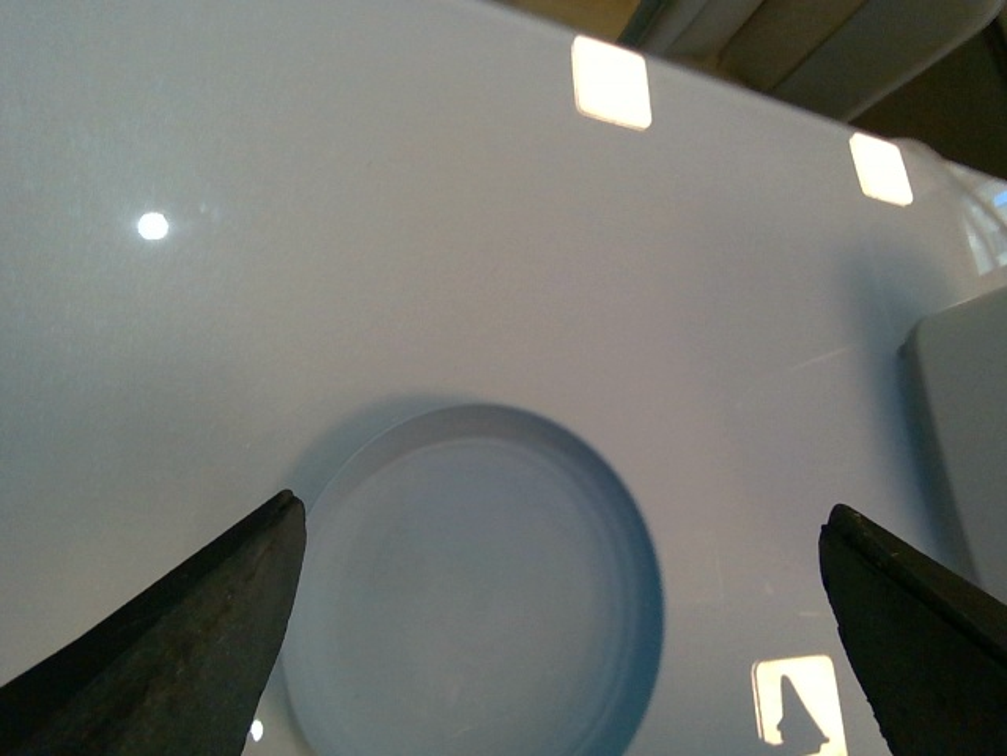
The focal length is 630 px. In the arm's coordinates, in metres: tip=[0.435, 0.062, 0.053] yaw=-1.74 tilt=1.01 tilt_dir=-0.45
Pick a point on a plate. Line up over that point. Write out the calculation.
Plate: at (474, 585)
Going straight down, the gripper lands at: (317, 613)
Offset right in the image ≈ 0.076 m
Offset up in the image ≈ 0.017 m
Image right, in the arm's axes = (cos(yaw), sin(yaw)) = (cos(-1.74), sin(-1.74)) = (-0.168, -0.986)
Image up, in the arm's axes = (-sin(yaw), cos(yaw)) = (0.986, -0.168)
Move = offset right × image right + offset up × image up = 0.076 × (-0.168, -0.986) + 0.017 × (0.986, -0.168) = (0.004, -0.078) m
Target = tip + move = (0.435, 0.062) + (0.004, -0.078) = (0.439, -0.016) m
Distance to move = √(0.004² + (-0.078)²) = 0.078 m
Lined up already (within 0.02 m)? 0.078 ≥ 0.02, so no
